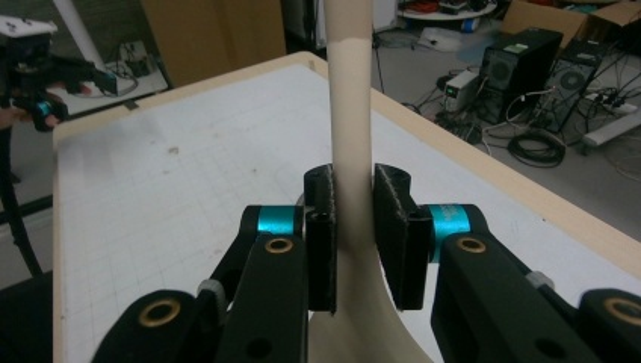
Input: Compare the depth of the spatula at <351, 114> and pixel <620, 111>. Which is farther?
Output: pixel <620, 111>
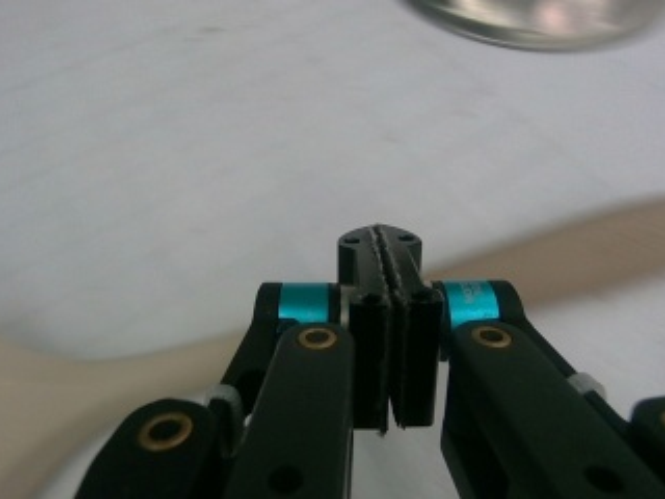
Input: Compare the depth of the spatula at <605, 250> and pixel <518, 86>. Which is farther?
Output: pixel <518, 86>
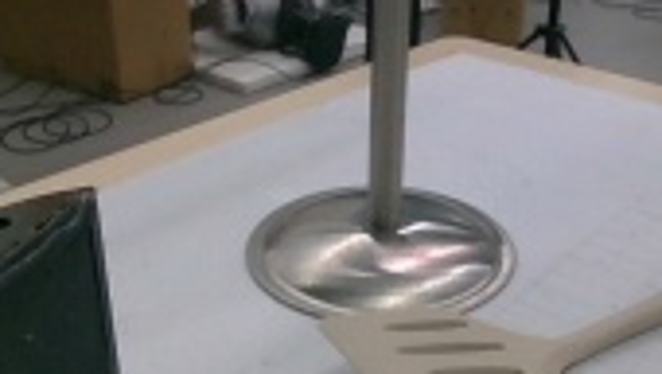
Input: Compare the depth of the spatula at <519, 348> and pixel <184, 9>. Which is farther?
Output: pixel <184, 9>
